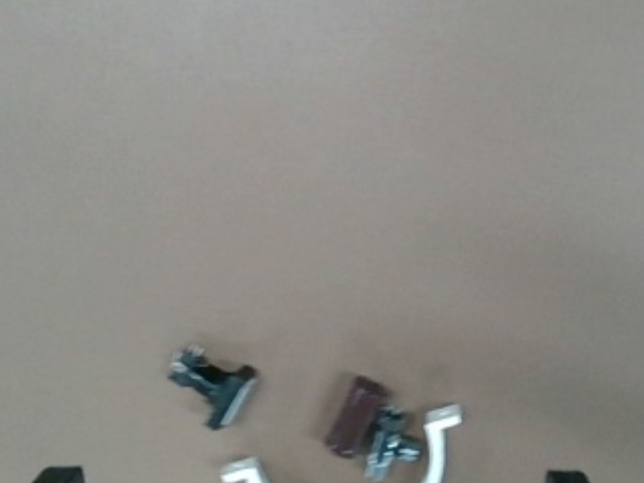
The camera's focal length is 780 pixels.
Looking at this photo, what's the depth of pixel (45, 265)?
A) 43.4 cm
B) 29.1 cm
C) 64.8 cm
C
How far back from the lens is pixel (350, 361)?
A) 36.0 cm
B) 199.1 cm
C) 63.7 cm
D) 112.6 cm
C
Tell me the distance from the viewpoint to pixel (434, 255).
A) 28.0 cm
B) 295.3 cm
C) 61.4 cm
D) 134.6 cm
C
